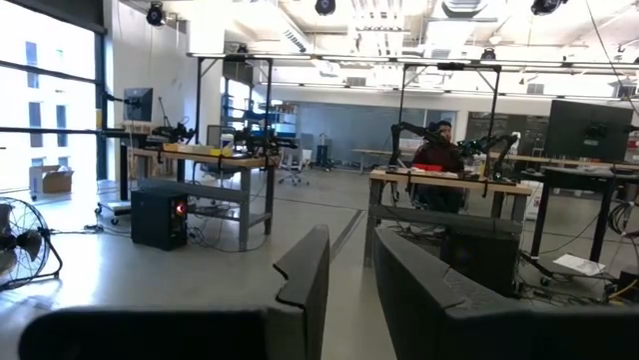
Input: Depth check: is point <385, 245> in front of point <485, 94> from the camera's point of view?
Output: Yep
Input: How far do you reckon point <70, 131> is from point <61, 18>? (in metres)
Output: 1.15 m
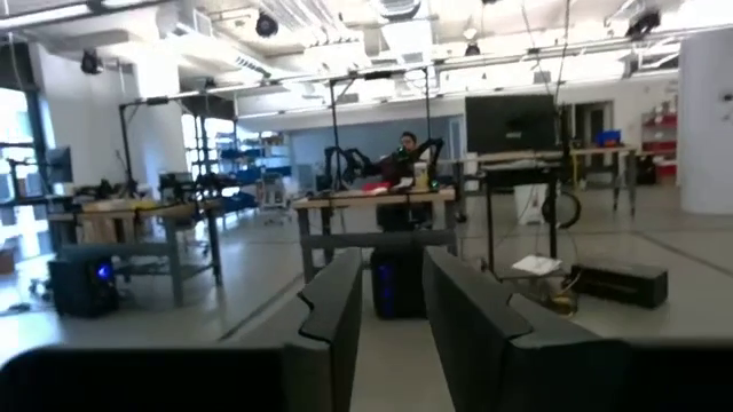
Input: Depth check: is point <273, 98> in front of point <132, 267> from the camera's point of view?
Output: Nope
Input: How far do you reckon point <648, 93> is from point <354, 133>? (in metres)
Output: 4.94 m
